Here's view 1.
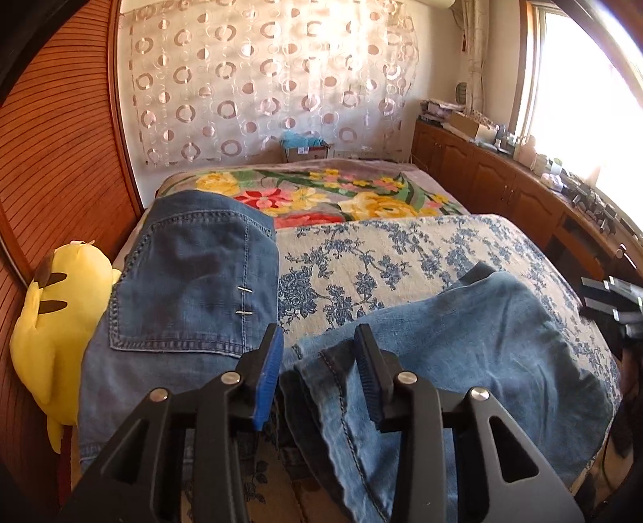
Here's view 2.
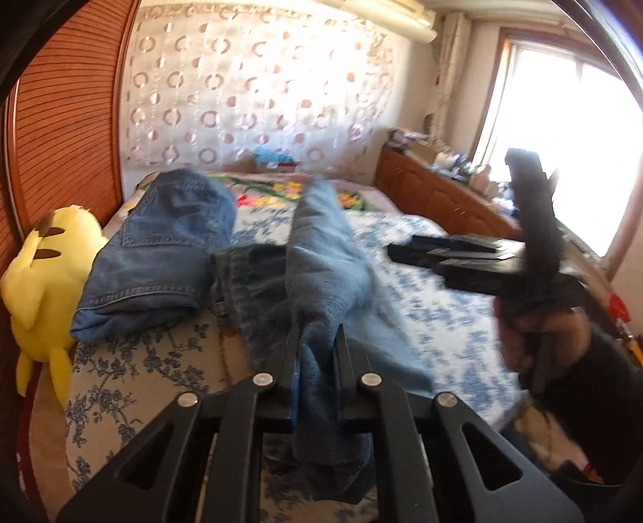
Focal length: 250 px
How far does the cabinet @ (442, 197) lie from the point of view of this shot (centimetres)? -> Approx. 157.8 centimeters
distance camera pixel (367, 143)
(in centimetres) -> Approx. 207.6 centimeters
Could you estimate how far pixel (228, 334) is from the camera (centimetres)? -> Approx. 22.2 centimeters
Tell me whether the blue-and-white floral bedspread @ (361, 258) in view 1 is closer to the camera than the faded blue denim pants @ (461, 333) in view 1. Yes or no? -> No
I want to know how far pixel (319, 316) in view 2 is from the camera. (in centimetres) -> Approx. 11.4 centimeters
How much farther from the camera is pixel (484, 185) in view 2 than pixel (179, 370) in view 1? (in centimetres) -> 132.1 centimeters
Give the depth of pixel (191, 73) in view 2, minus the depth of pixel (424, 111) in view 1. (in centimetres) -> -48.2 centimeters
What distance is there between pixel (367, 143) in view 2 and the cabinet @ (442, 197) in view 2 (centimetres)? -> Approx. 93.2 centimeters
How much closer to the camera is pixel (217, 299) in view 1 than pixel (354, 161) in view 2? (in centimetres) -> 197.8 centimeters
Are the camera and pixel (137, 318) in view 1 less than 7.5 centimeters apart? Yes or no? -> No
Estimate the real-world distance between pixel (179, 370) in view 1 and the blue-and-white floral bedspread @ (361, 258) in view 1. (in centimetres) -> Approx. 23.3 centimeters
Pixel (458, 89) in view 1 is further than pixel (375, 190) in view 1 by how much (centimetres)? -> Approx. 47.7 centimeters
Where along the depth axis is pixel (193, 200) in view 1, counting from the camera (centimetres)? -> Approx. 22.9 centimeters
